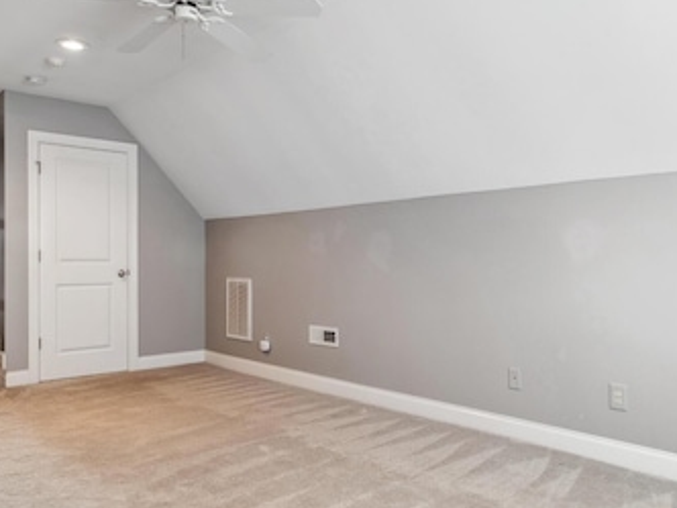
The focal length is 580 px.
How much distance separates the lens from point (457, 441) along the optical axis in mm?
3546

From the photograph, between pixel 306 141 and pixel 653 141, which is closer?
pixel 653 141

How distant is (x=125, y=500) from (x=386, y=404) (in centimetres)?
215

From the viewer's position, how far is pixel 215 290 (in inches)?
243

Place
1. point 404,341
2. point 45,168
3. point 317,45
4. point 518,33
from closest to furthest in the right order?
1. point 518,33
2. point 317,45
3. point 404,341
4. point 45,168

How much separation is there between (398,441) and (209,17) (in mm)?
2641

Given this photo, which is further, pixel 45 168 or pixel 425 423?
pixel 45 168

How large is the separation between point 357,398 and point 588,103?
109 inches

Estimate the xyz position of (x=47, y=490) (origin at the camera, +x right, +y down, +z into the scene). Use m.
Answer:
(-1.41, 1.15, 2.81)

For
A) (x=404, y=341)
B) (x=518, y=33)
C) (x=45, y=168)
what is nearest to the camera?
(x=518, y=33)

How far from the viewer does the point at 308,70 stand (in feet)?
12.4

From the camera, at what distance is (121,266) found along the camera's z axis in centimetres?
577

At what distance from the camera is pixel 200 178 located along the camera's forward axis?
18.7ft

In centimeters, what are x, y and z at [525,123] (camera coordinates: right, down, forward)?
(104, -72, 320)

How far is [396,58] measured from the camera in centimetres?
331

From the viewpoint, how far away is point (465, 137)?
3503 mm

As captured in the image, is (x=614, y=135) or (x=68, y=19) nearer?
(x=614, y=135)

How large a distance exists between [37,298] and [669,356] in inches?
196

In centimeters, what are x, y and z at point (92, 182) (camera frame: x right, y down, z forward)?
(-236, -68, 560)

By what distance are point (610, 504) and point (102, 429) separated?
10.0ft

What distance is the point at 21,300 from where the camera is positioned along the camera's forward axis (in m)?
5.17

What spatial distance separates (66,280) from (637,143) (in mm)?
4839

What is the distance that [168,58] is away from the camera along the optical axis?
4308 millimetres
